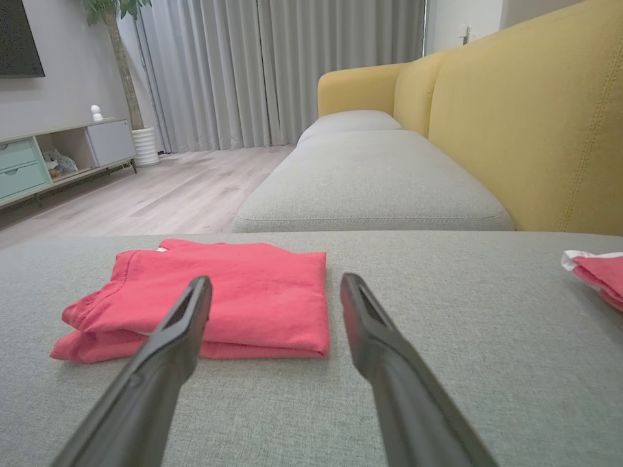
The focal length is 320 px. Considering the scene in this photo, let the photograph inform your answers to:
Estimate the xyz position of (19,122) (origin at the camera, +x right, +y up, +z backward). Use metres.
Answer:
(-2.098, 0.819, -2.084)

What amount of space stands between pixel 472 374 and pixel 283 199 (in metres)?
0.526

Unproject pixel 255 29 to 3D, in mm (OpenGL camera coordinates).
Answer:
(-578, 2080, -3349)

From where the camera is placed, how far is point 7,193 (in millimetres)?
1698

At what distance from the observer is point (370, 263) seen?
356 millimetres

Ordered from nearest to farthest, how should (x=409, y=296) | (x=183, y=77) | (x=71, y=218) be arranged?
1. (x=409, y=296)
2. (x=71, y=218)
3. (x=183, y=77)

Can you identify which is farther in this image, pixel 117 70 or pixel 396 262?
pixel 117 70

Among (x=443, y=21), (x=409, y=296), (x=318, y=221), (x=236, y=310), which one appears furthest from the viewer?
(x=443, y=21)

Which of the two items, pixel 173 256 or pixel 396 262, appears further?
pixel 396 262

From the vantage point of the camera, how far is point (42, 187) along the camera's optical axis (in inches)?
75.85

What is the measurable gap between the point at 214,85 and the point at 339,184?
3.450 m

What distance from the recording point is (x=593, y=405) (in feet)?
0.646

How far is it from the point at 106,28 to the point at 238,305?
396.6cm

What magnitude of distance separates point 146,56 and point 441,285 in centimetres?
429.1

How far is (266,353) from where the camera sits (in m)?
0.229

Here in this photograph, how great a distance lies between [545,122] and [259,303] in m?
0.605

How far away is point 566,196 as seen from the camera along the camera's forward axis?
1.820 feet

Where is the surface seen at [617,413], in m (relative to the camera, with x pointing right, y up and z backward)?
(0.180, -0.106, -0.192)

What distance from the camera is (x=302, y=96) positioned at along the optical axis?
3.542 m

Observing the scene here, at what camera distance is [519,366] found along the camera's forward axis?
8.78 inches

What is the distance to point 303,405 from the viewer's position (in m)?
0.196

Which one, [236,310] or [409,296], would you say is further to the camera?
[409,296]

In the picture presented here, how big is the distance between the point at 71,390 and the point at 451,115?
1.277 metres
